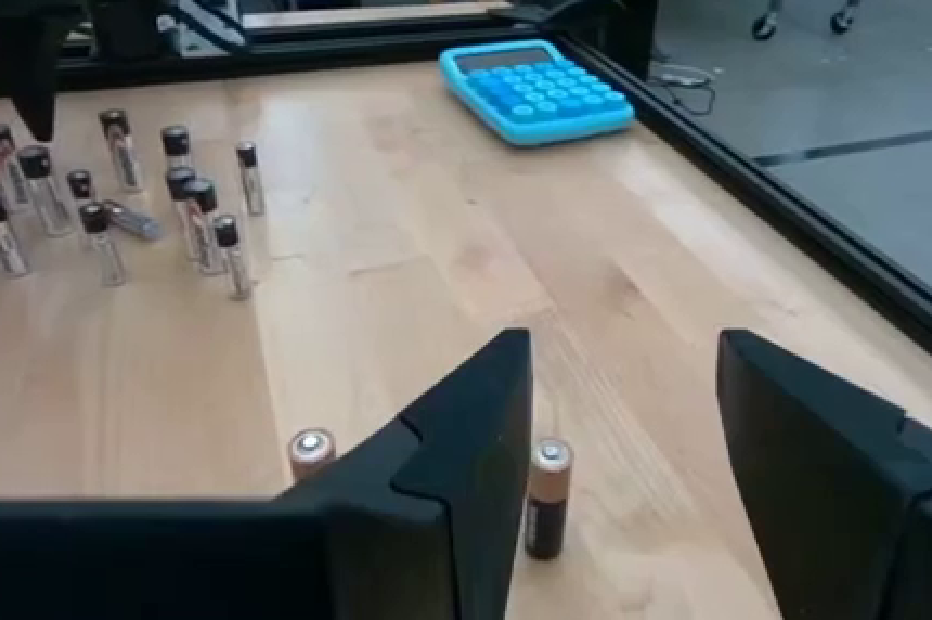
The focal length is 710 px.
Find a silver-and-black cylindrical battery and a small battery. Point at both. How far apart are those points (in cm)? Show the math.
Silver-and-black cylindrical battery: pixel (549, 467), depth ≈ 21.7 cm
Small battery: pixel (111, 118), depth ≈ 40.3 cm
Gap in the image plane ≈ 29.1 cm
Depth gap = 40.3 − 21.7 = 18.6 cm
Distance = √(gap in the image plane² + depth gap²) = √(29.1² + 18.6²) = 34.5 cm
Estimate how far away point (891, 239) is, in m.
2.025
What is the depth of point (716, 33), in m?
3.620
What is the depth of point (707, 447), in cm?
28.7
